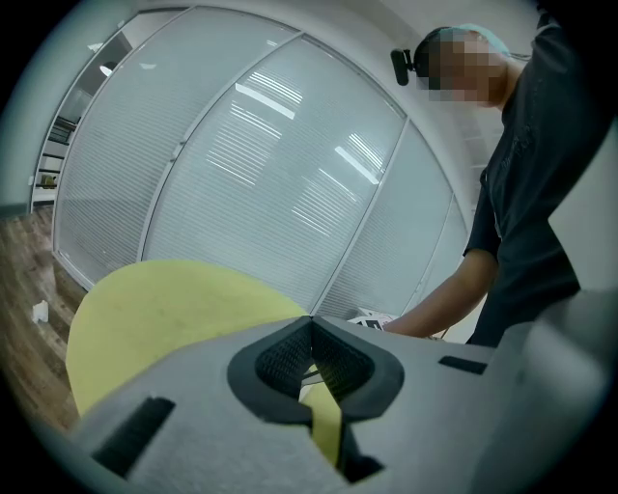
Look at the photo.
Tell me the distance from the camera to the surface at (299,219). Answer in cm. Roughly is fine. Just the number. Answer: 77
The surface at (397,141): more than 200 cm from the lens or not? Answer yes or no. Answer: no
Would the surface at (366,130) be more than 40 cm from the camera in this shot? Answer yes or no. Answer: yes
